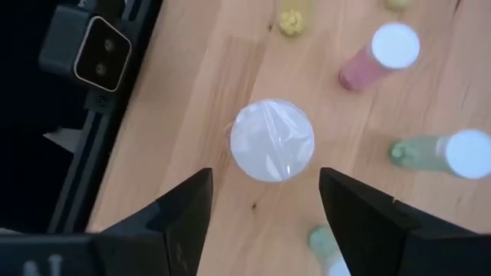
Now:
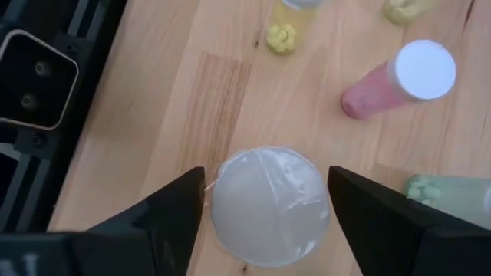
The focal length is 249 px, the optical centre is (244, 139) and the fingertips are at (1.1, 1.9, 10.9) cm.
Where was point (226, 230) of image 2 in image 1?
[241, 155]
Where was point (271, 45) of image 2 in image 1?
[282, 28]
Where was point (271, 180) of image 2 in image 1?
[273, 120]
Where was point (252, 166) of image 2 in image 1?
[260, 112]
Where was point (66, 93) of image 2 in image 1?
[122, 64]
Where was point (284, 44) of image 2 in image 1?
[292, 27]
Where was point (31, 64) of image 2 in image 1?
[102, 42]
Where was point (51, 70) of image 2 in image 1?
[113, 46]
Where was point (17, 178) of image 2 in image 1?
[85, 130]
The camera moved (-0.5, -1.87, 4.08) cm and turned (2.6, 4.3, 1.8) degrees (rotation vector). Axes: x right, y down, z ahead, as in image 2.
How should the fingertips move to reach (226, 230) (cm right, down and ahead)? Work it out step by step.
In image 1: (241, 155)
Lens distortion: small
Without the rotation = (241, 155) rotated by (-2.6, -4.3, -1.8) degrees = (223, 167)
Parallax in y = 167 - 230 = -63 px
Pixels from centre = 167 - 139 = 28 px
Depth = (focal length · move down - pixels from centre · move ahead) / parallax = (249 · (-1.87) - 28 · 4.08) / (-63) = (-465.63 - 114.24) / (-63) = -579.87 / (-63) = 9.2 cm
Right of the camera = (x - centre x) · depth / focal length = (226 - 244) · 9.2 / 249 = -0.7 cm
Down from the camera = (y - centre y) · depth / focal length = (230 - 139) · 9.2 / 249 = 3.4 cm
From the fingertips = (right, down, depth) - fingertips = (-0.7, 3.4, 9.2) - (1.1, 1.9, 10.9) = (-1.8, 1.5, -1.7) cm
Between the fingers? yes
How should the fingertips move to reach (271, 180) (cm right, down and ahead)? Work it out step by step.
In image 1: (273, 120)
Lens distortion: small
Without the rotation = (273, 120) rotated by (-2.6, -4.3, -1.8) degrees = (254, 131)
Parallax in y = 131 - 180 = -49 px
Pixels from centre = 131 - 139 = -8 px
Depth = (focal length · move down - pixels from centre · move ahead) / parallax = (249 · (-1.87) - (-8) · 4.08) / (-49) = (-465.63 - (-32.64)) / (-49) = -432.99 / (-49) = 8.8 cm
Right of the camera = (x - centre x) · depth / focal length = (271 - 244) · 8.8 / 249 = 1.0 cm
Down from the camera = (y - centre y) · depth / focal length = (180 - 139) · 8.8 / 249 = 1.4 cm
From the fingertips = (right, down, depth) - fingertips = (1.0, 1.4, 8.8) - (1.1, 1.9, 10.9) = (-0.1, -0.5, -2.1) cm
Between the fingers? maybe
